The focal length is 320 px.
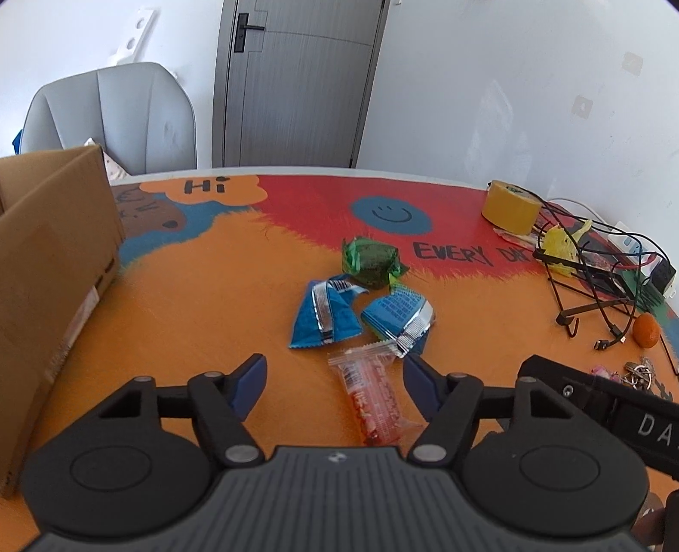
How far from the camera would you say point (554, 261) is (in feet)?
1.071

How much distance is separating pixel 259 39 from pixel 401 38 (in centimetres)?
71.9

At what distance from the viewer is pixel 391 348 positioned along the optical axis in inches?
7.05

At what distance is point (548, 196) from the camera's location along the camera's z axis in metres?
0.684

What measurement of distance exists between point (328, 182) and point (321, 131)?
151.8 cm

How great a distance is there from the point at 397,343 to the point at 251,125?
68.00 inches

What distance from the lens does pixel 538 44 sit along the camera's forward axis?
583mm

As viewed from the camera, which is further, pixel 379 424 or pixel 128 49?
pixel 128 49

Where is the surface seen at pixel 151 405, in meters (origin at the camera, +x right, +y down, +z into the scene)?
(-0.053, 0.036, 0.073)

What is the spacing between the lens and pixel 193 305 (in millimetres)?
200

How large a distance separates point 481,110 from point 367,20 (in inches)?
40.61

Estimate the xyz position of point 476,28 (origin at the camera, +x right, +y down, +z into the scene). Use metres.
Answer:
(0.476, -0.860, 0.785)

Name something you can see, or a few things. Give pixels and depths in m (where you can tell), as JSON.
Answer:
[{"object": "clear red-filled packet", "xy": [373, 394]}, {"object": "bench", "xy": [190, 306], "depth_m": 0.199}, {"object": "wire stand", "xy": [590, 293]}, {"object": "cardboard box", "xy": [48, 271]}]

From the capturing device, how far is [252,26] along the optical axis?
1213 millimetres

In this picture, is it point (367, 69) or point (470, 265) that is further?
point (367, 69)

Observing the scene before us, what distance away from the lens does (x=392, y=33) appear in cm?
130.5

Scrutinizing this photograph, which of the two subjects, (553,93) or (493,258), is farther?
(553,93)

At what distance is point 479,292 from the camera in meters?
0.266
